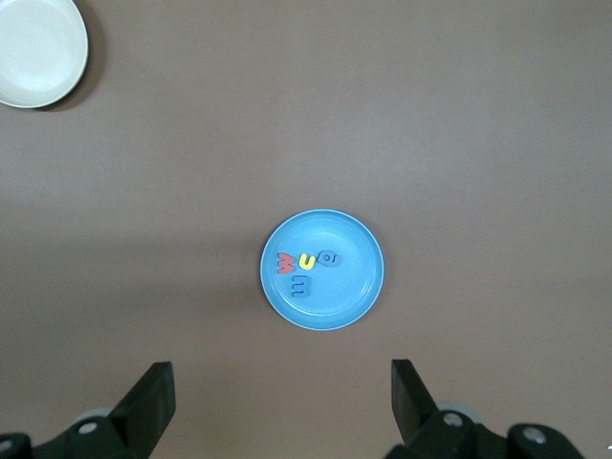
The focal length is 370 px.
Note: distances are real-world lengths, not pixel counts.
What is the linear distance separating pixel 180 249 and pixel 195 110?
228mm

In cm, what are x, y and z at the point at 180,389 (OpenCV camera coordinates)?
(-22.4, 27.8, 64.3)

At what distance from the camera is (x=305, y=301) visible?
617 mm

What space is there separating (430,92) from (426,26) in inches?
4.00

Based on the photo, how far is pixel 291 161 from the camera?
600 mm

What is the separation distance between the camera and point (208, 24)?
581 millimetres

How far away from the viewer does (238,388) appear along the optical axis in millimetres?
641

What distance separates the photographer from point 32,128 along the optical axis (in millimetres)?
601

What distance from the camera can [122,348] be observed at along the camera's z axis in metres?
0.64

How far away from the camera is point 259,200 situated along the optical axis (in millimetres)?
607

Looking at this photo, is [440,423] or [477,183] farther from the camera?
[477,183]

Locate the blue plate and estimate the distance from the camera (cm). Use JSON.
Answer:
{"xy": [356, 283], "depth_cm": 61.2}

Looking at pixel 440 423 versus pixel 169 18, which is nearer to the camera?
pixel 440 423

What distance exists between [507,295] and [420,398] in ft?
1.92

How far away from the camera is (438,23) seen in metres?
0.57

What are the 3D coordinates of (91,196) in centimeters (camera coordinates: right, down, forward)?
(-36.0, -5.7, 61.1)

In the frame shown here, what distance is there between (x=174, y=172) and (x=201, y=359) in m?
0.32

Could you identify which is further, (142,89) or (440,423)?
(142,89)
